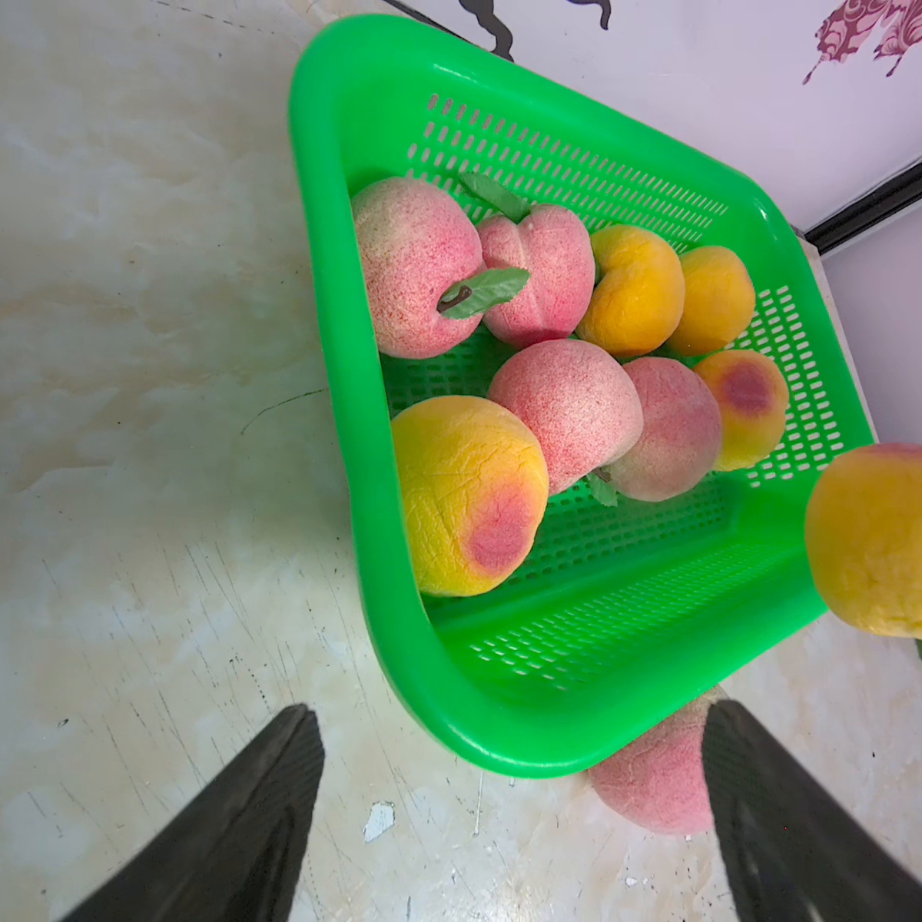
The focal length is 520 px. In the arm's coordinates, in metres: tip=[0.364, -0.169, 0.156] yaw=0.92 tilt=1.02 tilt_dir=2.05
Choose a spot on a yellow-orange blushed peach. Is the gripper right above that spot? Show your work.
Yellow-orange blushed peach: pixel (904, 542)
Where the gripper would land: (301, 709)
Offset right in the image: about 0.147 m
Offset up in the image: about 0.048 m
Image right, in the arm's axes = (cos(yaw), sin(yaw)) = (cos(0.92), sin(0.92)) = (0.606, 0.796)
Image up, in the arm's axes = (-sin(yaw), cos(yaw)) = (-0.796, 0.606)
Move = offset right * image right + offset up * image up = 0.147 * (0.606, 0.796) + 0.048 * (-0.796, 0.606) = (0.051, 0.146) m
New position = tip + move = (0.364, -0.169) + (0.051, 0.146) = (0.415, -0.023) m
Length of the move = sqrt(0.051^2 + 0.146^2) = 0.155 m
Lined up (within 0.02 m)? 0.155 >= 0.02, so no
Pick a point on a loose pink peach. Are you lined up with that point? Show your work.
Loose pink peach: pixel (648, 786)
Where the gripper would land: (301, 709)
Offset right in the image: about 0.141 m
Offset up in the image: about -0.031 m
Image right, in the arm's axes = (cos(yaw), sin(yaw)) = (cos(0.92), sin(0.92)) = (0.606, 0.796)
Image up, in the arm's axes = (-sin(yaw), cos(yaw)) = (-0.796, 0.606)
Move = offset right * image right + offset up * image up = 0.141 * (0.606, 0.796) + (-0.031) * (-0.796, 0.606) = (0.110, 0.093) m
New position = tip + move = (0.364, -0.169) + (0.110, 0.093) = (0.474, -0.076) m
Length of the move = sqrt(0.110^2 + 0.093^2) = 0.144 m
Lined up (within 0.02 m)? 0.144 >= 0.02, so no
